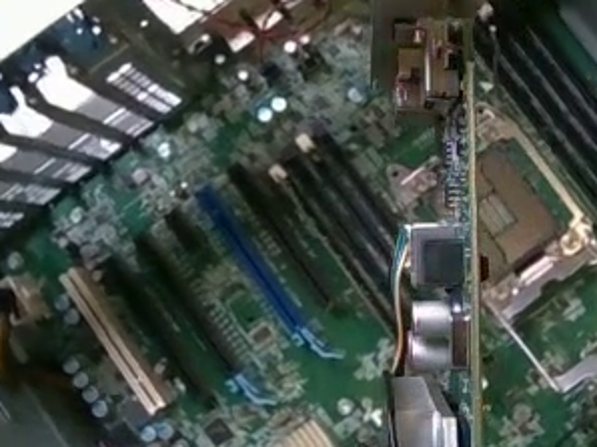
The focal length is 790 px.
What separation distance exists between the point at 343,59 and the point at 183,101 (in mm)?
88

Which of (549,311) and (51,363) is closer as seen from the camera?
(549,311)

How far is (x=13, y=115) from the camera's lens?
0.331 meters

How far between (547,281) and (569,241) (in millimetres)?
24

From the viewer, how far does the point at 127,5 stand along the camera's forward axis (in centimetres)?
33.4

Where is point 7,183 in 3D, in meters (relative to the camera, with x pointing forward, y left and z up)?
(0.378, 0.135, 0.019)

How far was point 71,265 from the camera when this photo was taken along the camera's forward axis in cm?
43.5

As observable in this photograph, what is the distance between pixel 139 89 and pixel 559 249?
0.729ft

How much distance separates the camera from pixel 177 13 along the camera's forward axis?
373 millimetres

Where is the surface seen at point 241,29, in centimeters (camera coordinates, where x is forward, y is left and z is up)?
(40.9, 2.9, 10.1)

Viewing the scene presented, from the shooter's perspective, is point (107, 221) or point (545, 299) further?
point (107, 221)

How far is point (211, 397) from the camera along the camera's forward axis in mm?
421

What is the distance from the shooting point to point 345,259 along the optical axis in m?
0.413

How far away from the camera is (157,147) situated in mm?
432

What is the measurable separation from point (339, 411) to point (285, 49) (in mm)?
191

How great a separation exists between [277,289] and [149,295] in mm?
70

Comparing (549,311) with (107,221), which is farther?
(107,221)

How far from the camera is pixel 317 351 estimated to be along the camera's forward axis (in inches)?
15.83

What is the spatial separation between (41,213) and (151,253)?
0.068m

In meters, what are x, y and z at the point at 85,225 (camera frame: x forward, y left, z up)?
(0.436, 0.114, -0.001)

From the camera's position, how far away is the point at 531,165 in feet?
1.321
